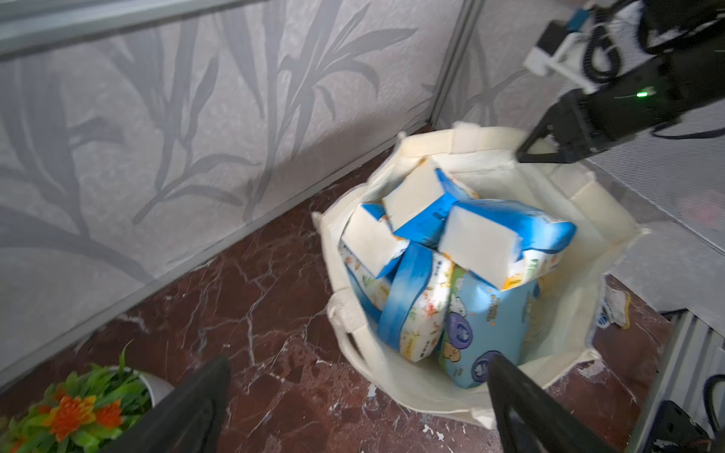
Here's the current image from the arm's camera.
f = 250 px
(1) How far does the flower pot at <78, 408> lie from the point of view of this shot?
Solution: 22.9 centimetres
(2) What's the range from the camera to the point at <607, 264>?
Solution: 26.2 centimetres
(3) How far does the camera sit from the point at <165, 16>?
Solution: 26.0 centimetres
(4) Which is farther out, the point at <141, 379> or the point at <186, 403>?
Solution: the point at <141, 379>
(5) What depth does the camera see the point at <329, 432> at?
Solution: 39.3 centimetres
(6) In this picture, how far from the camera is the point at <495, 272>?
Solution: 27.2 centimetres
